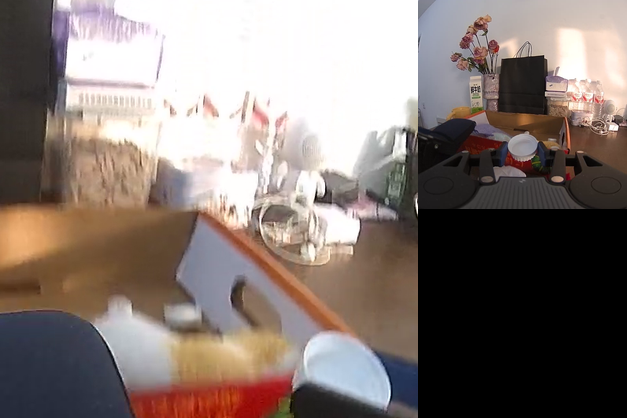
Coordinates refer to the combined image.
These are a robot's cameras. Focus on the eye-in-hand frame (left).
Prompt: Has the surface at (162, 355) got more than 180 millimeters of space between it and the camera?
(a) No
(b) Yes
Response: (b)

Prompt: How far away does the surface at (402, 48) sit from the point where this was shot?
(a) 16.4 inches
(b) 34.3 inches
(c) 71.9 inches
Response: (b)

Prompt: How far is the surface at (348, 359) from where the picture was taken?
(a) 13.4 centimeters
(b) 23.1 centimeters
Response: (b)

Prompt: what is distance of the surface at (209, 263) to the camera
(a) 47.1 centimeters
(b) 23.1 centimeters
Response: (a)

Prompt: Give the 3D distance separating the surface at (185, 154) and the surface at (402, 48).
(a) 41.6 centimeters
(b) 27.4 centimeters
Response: (a)

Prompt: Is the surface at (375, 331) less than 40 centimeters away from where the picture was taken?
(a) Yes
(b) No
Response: (b)

